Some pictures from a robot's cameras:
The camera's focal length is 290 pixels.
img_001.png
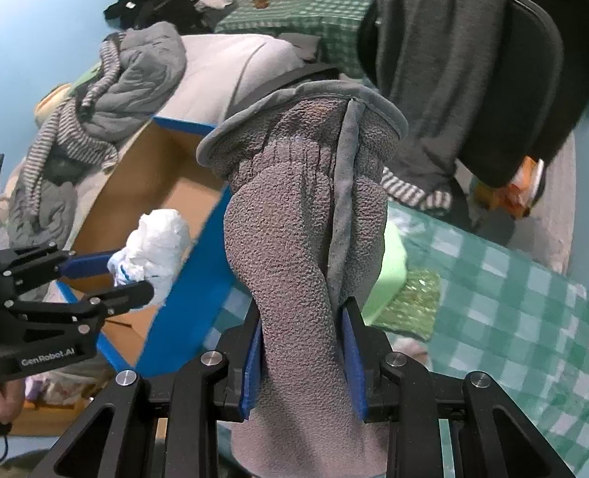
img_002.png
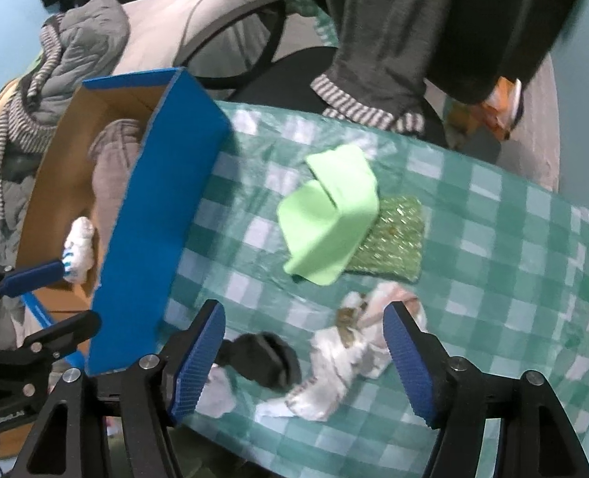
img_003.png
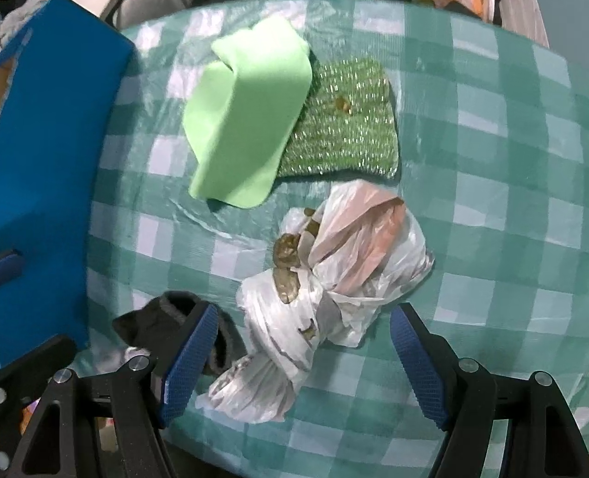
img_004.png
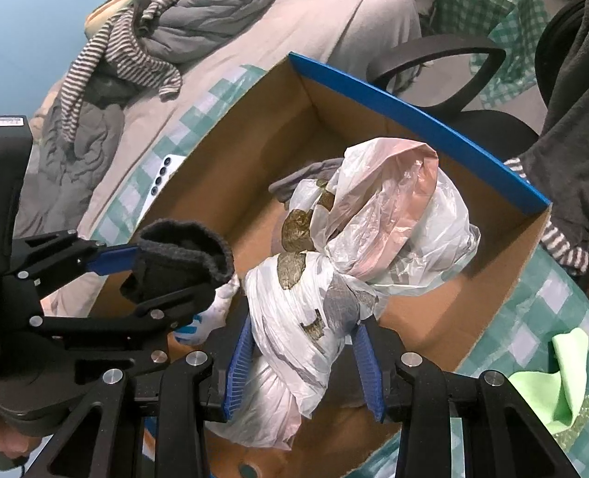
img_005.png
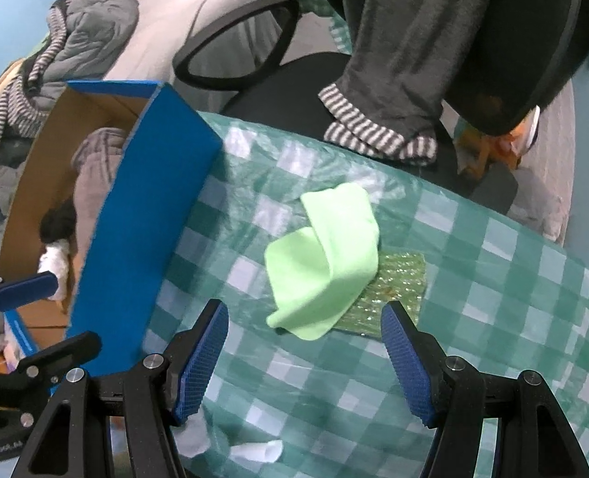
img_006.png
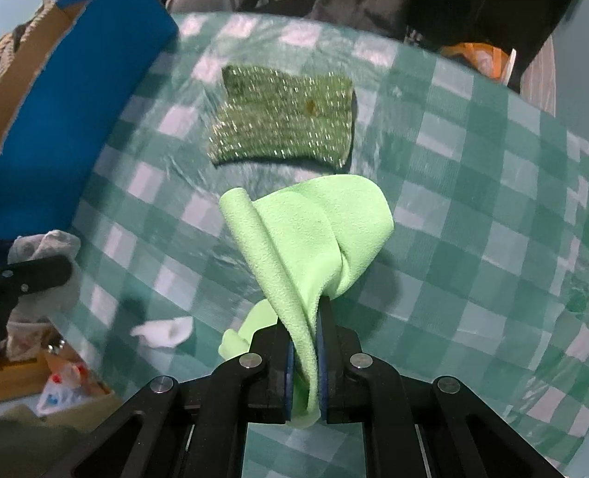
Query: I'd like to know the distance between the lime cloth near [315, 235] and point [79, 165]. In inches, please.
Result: 10.0
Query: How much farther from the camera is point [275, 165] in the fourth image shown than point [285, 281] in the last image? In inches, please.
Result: 7.1
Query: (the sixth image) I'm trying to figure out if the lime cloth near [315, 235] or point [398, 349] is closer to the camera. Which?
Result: lime cloth near [315, 235]
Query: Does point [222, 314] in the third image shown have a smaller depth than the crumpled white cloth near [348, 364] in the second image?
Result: yes
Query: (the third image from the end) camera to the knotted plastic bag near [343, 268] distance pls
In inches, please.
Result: 3.8
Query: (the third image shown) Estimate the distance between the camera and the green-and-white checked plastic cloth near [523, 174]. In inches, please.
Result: 5.1
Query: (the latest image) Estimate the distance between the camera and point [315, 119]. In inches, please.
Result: 7.3
